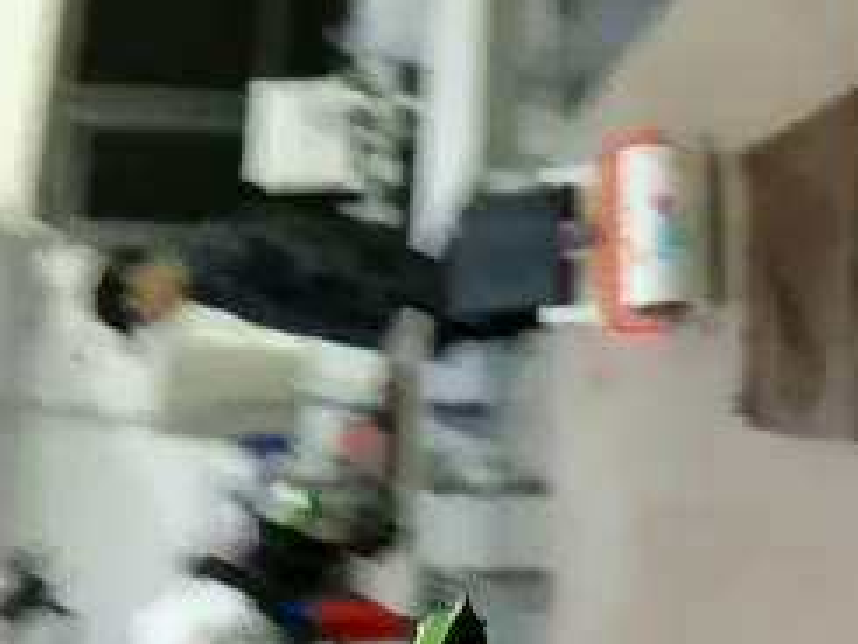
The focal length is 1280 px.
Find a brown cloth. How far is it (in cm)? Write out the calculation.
Pixel: (817, 313)
Endpoints: (814, 113), (814, 435)
Apparent span = 435 - 113 = 322 px
Actual span ≈ 16.0 cm
Depth = focal length * actual span / apparent span = 1280 * 16.0 / 322 = 63.6 cm
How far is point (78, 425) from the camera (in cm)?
556.0
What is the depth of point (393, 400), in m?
2.44
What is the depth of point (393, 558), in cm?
238.1
